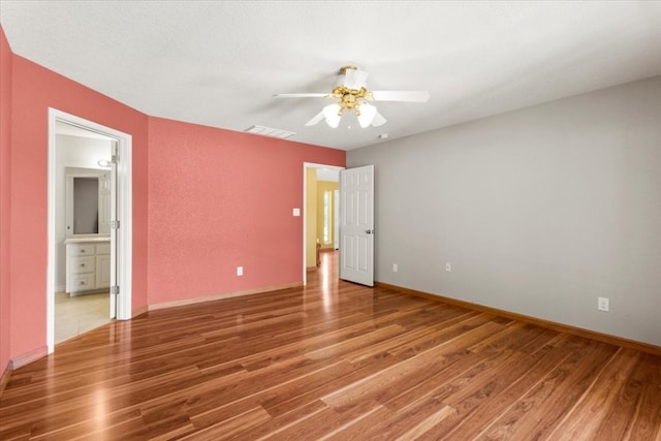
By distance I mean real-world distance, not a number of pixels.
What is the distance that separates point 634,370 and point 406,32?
3102mm

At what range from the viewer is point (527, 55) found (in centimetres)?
235

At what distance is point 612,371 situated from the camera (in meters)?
2.39

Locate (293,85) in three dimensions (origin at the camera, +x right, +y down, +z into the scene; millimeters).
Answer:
(-345, -1273, 2869)

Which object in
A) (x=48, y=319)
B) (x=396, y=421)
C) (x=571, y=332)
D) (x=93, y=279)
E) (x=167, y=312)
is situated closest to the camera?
(x=396, y=421)

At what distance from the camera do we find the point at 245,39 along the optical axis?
6.97ft

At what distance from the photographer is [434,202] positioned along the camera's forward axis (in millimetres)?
4484

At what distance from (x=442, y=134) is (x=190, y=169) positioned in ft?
11.6

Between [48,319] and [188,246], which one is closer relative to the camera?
[48,319]

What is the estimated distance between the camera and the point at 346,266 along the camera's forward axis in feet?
18.7

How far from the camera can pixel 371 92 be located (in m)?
2.54

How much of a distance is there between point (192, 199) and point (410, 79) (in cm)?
312

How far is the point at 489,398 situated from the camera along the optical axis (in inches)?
80.1

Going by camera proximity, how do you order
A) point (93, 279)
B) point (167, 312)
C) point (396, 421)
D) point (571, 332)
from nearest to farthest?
point (396, 421), point (571, 332), point (167, 312), point (93, 279)

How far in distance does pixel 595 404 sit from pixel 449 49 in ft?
8.58

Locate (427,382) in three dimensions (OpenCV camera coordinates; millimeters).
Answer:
(703, 1180, 2219)

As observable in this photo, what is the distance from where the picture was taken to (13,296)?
2.33 metres

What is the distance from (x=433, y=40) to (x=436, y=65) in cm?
38

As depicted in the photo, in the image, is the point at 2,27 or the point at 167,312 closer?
the point at 2,27

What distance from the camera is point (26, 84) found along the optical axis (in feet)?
7.89

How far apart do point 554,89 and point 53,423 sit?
15.4ft

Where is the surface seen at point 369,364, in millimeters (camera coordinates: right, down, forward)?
(316, 1170, 2484)

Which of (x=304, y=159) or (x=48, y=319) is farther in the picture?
(x=304, y=159)
